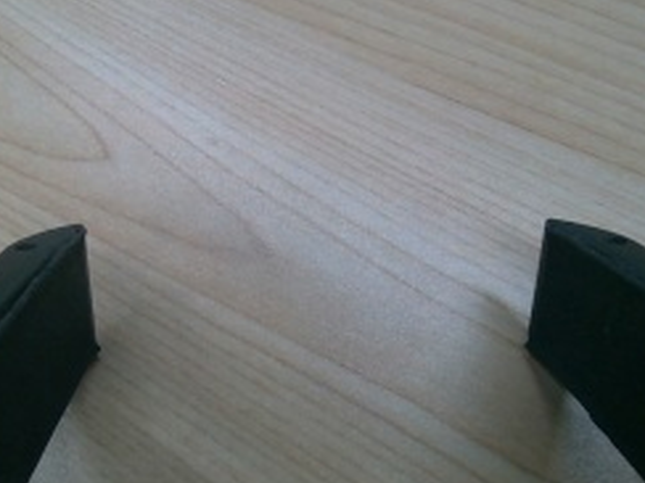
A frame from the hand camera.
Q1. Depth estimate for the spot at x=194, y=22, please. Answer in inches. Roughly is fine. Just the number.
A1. 5

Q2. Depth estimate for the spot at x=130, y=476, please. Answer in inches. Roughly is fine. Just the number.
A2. 4

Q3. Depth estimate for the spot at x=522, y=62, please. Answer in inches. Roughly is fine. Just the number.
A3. 5

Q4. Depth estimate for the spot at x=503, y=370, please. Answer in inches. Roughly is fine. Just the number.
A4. 4

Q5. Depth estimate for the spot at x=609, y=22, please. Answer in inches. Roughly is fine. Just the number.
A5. 6

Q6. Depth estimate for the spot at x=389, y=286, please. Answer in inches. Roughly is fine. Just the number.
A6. 4

